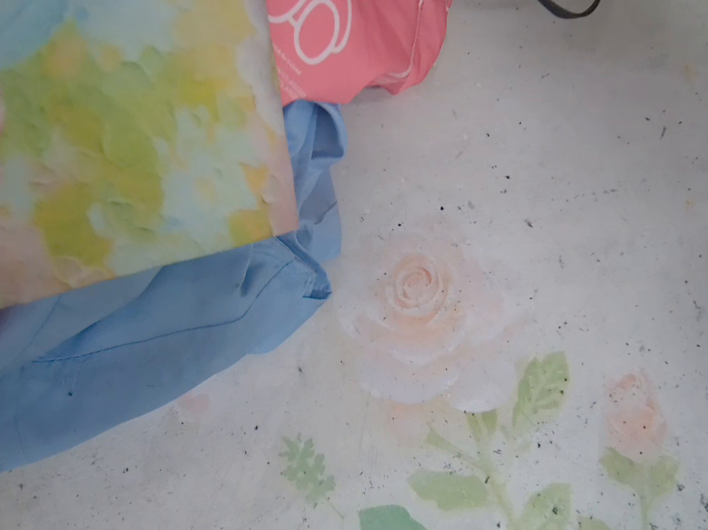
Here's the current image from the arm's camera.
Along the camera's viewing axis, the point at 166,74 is 13 cm out.
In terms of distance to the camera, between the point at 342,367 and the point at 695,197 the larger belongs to the point at 695,197.
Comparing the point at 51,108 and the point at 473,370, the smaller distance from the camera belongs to the point at 51,108.
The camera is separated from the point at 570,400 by 27 cm.
